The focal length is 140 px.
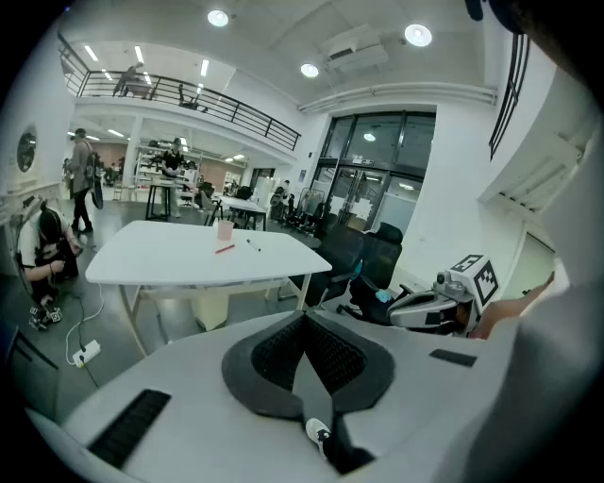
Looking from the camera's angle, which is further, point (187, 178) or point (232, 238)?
point (187, 178)

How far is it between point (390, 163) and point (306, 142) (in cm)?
334.5

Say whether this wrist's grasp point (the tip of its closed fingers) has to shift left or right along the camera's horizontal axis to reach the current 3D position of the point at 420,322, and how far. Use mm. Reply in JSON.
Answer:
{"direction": "right", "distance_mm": 162}

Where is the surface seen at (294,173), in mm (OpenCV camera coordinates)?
(-315, -2651, 5305)

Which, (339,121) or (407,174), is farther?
(339,121)

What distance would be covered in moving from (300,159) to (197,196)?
3.956 metres

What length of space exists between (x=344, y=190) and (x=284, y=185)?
2460 millimetres

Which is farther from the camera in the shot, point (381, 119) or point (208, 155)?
point (208, 155)

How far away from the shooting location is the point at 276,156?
4.866 m

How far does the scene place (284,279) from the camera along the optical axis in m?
1.136

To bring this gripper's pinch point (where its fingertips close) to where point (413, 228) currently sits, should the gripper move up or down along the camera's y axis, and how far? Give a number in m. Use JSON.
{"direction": "up", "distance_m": 0.304}

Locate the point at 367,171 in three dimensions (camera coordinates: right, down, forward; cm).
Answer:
(185.5, -199.0, 366.7)

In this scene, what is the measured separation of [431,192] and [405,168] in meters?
1.012

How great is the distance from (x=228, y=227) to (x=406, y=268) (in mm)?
3387

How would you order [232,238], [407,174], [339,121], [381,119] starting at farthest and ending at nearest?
[339,121] > [381,119] > [407,174] > [232,238]

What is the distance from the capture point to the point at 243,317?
3.749ft

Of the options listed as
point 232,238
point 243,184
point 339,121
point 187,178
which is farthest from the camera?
point 243,184

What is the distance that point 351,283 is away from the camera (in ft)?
4.489

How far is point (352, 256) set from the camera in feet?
4.166

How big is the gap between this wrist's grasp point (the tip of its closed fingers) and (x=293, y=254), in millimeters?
806

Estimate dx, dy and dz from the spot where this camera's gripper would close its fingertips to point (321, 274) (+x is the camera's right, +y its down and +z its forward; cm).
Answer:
(16.5, 27.5, 120.8)

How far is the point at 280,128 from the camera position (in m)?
4.579

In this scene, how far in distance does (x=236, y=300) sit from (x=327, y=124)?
241.01 inches

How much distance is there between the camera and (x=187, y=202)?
4.065 metres

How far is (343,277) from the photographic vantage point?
3.400ft

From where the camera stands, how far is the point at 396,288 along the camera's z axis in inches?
110.41

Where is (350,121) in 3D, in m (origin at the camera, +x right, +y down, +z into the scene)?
(1.697, -4.256, 4.078)
